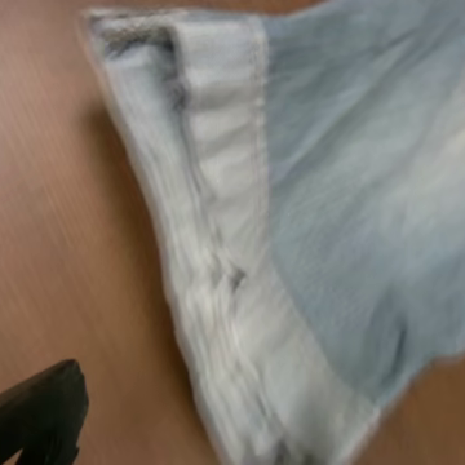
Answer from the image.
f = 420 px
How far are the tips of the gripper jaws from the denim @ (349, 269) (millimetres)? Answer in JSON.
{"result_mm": 167}
